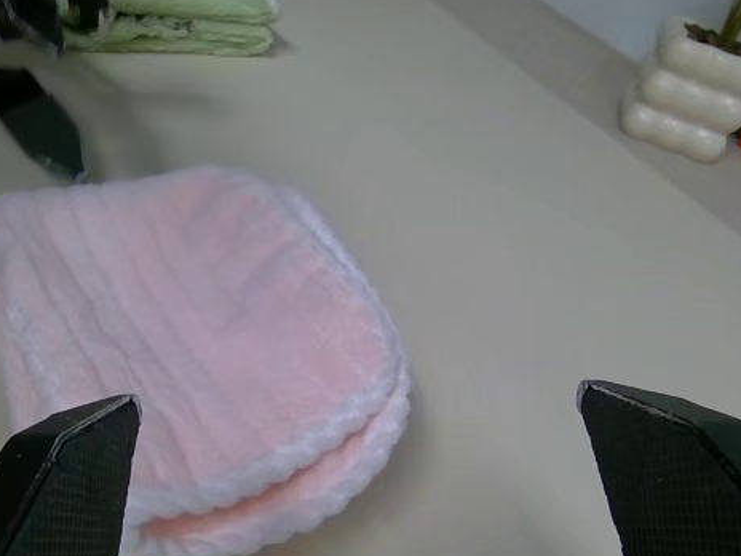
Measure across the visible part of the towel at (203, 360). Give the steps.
Physical size: about 13.7 cm
Opposite edges: (9, 397), (394, 325)
Apparent size = sqrt((394 - 9)^2 + (397 - 325)^2) = 392 px
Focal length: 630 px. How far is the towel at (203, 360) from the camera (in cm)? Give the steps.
Depth = focal length * physical size / apparent size = 630 * 13.7 / 392 = 22.0 cm
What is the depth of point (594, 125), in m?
0.538
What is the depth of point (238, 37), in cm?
45.9
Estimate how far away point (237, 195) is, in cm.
26.0
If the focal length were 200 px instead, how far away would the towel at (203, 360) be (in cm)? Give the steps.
Depth = focal length * physical size / apparent size = 200 * 13.7 / 392 = 7.0 cm
